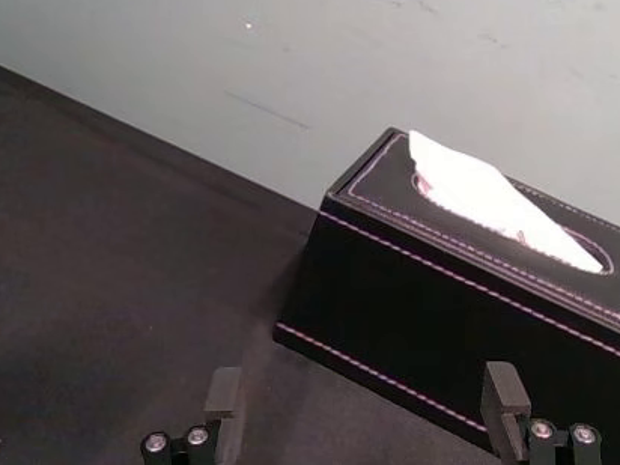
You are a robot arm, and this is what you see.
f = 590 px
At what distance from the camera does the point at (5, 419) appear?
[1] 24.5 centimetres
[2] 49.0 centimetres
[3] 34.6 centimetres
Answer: 1
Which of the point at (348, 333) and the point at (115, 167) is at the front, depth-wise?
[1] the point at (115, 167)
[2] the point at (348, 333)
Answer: 2
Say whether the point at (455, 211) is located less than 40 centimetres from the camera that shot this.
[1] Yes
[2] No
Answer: 1
